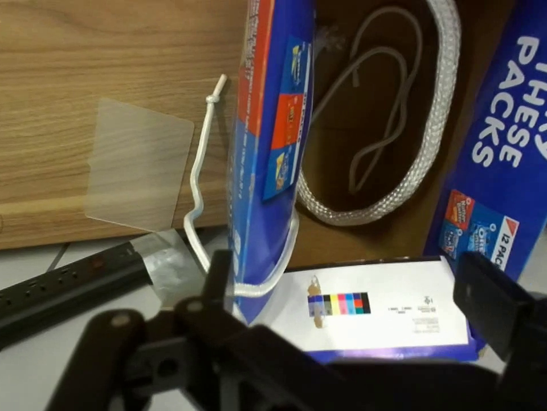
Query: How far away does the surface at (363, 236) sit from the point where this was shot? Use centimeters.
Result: Maybe 41.6 centimeters.
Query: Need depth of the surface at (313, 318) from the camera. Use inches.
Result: It's about 10.7 inches away.
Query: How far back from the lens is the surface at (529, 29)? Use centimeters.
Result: I'd say 24.0 centimeters.
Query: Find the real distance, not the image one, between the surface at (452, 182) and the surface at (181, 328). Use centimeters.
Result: It's about 24.7 centimeters.
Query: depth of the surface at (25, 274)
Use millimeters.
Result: Maybe 456 millimeters.
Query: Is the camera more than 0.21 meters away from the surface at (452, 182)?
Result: yes
